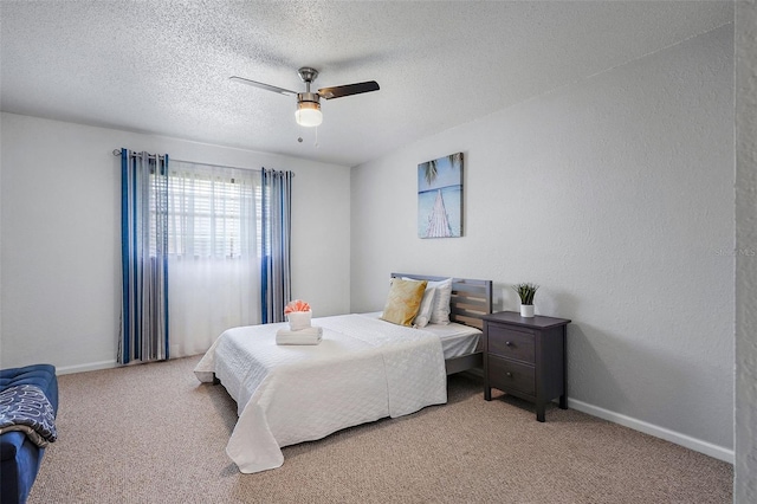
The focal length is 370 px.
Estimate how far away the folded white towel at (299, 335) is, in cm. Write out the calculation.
Opposite edges: (275, 337), (322, 335)
True size ≈ 36.6 cm
Apparent size = sqrt((322 - 275)^2 + (337 - 335)^2) = 47 px
Depth = focal length * true size / apparent size = 370 * 36.6 / 47 = 288.1 cm
